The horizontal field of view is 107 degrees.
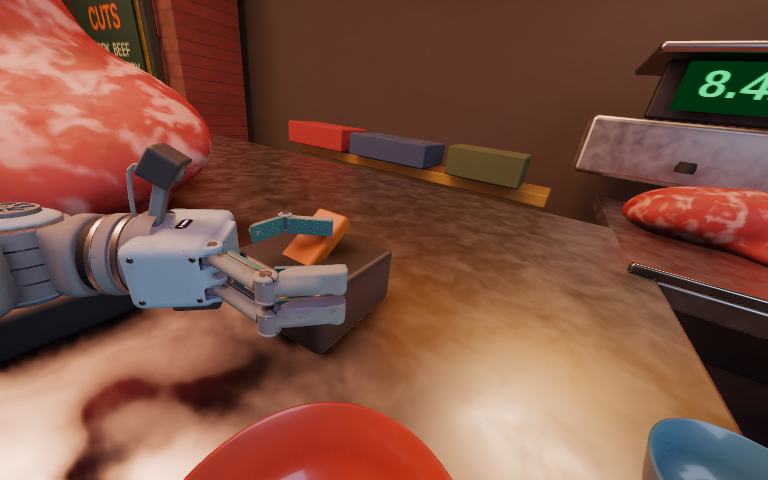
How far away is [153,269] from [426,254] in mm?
411

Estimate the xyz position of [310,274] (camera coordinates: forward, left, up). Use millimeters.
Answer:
(186, 48, -22)

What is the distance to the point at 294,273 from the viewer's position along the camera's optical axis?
18.4 centimetres

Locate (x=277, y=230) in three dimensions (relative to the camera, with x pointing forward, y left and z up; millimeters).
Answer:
(302, 113, 10)

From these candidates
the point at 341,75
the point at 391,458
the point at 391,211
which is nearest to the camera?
the point at 391,458

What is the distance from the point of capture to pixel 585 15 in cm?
145.8

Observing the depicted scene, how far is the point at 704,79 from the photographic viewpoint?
89.1cm

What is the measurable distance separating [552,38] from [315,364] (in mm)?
2019

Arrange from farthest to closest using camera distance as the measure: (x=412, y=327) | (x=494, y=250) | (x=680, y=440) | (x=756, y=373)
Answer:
(x=756, y=373)
(x=494, y=250)
(x=412, y=327)
(x=680, y=440)

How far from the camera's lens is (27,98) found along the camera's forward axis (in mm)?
322

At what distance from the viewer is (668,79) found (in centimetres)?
95.1

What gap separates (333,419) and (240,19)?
3.583 m

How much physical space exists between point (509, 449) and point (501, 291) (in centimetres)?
24.5

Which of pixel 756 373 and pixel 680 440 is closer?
pixel 680 440

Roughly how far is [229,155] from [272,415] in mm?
1222

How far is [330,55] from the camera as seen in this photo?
229.9 centimetres

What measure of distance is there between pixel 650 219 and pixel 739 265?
0.617ft

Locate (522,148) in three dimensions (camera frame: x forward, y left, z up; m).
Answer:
(1.783, -0.866, 0.572)

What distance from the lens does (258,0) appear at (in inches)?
98.93

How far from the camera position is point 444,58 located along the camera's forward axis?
1865mm

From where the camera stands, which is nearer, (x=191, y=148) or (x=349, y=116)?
(x=191, y=148)

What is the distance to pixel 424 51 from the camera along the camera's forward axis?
75.44 inches

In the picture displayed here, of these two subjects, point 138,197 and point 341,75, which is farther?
point 341,75
